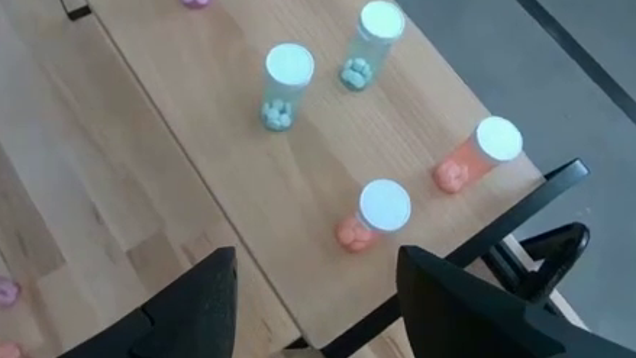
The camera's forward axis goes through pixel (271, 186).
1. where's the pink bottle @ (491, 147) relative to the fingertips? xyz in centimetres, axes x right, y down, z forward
(10.3, -3.8, 14.4)
